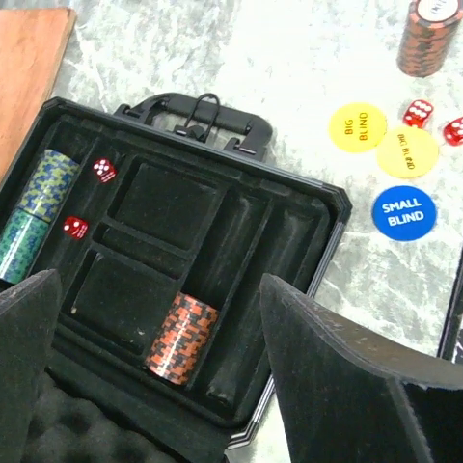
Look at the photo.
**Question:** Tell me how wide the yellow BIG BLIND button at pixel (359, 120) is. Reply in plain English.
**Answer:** Looks like 1.9 in.

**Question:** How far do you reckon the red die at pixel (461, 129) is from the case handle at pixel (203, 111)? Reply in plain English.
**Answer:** Around 8.8 in.

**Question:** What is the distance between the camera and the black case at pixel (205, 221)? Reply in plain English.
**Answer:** That's 14.8 in.

